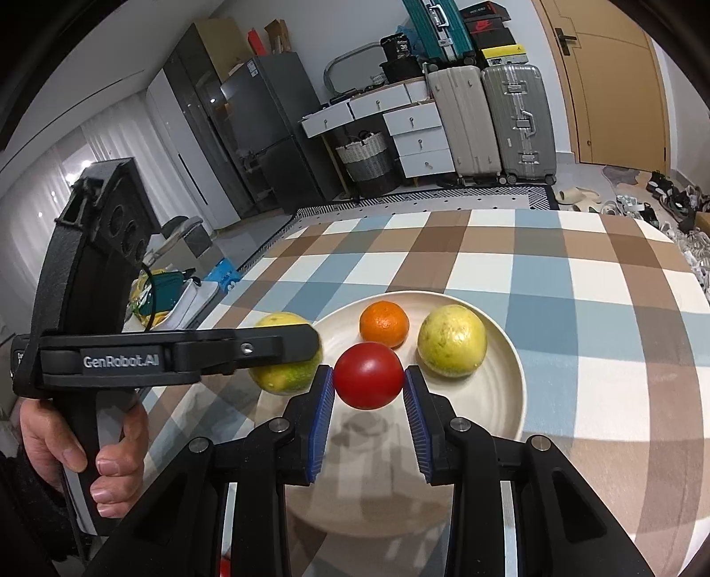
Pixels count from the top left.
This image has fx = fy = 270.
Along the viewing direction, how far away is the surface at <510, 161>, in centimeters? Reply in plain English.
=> The surface at <510, 161> has a depth from the camera of 131.0 centimeters.
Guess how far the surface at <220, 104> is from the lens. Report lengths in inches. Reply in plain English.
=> The surface at <220, 104> lies at roughly 62.4 inches from the camera.
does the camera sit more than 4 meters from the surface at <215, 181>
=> no
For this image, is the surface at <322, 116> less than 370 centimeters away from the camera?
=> yes
